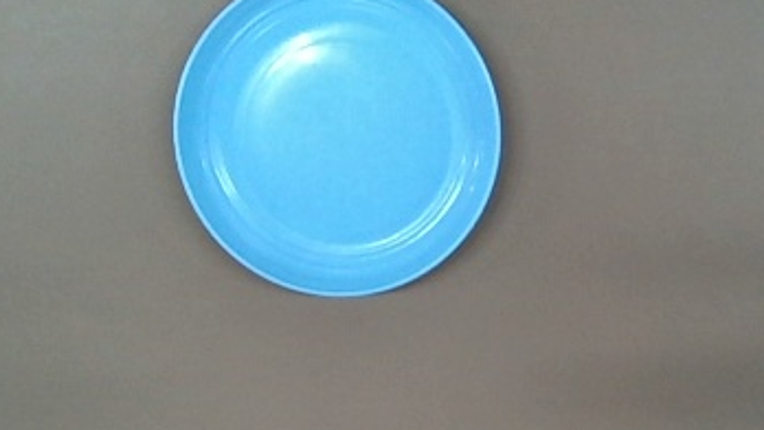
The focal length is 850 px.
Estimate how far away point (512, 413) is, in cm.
57.3
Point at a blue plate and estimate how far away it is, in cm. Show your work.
Position in the image: (334, 123)
Opposite edges: (174, 131), (499, 131)
Size in pixels = 499 − 174 = 325 px
True size ≈ 19.9 cm
Depth = focal length × true size / size in pixels = 850 × 19.9 / 325 = 52.0 cm
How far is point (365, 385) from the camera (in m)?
0.571
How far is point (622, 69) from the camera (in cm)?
52.5
